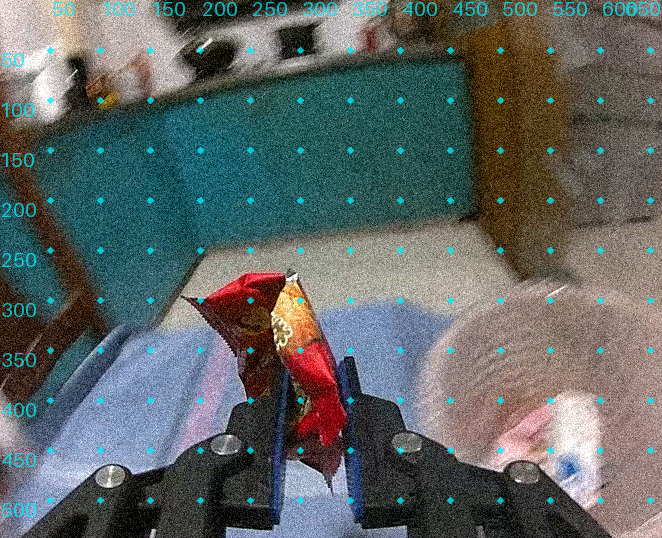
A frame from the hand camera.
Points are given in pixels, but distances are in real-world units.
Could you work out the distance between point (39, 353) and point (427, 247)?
142.9 cm.
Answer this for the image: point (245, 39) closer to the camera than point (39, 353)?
No.
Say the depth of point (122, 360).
45.2 cm.
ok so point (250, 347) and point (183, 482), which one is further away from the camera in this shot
Point (250, 347).
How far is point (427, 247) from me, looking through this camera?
155.4 cm.
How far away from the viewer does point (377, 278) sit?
139.8 cm.
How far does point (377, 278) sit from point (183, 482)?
135.2 cm.
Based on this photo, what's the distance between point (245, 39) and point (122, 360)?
175.6 cm.
